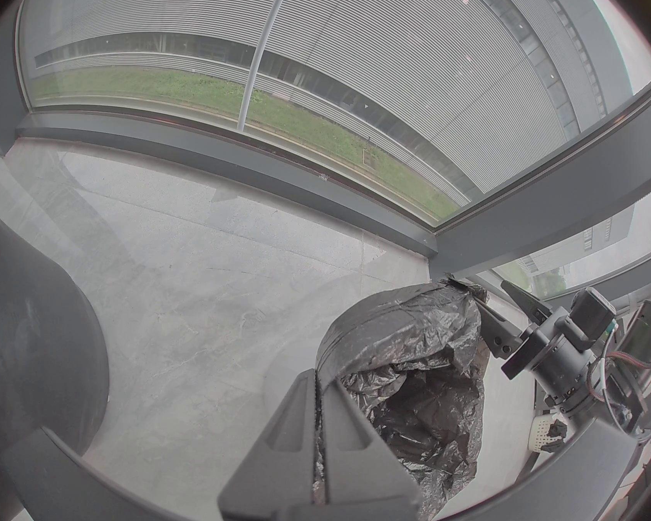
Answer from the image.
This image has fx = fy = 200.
Input: Tell me the distance from the camera to the spot at <254, 182>. Roughly is fine.
Output: 385mm
Input: does the camera sit more than 100mm from the spot at <132, 299>
(yes/no)
Output: yes
Input: How much distance lies between the spot at <166, 390> and the spot at <254, 182>, point to point? Roughly is fine.
Output: 405mm
Input: What's farther from the viewpoint: the spot at <177, 111> or the spot at <227, 435>?
Output: the spot at <177, 111>
Input: Where along the depth axis is the spot at <166, 390>, counting from the camera? Roughly is fine.
Output: 205mm
Input: In three-dimensional space, how far apart are the spot at <221, 264> and the spot at <177, 111>? Roughly is fine.
Output: 359mm
Input: Tell me how far into the scene the spot at <187, 255> sits, measured from the camera. Roughly is fine.
Output: 291mm
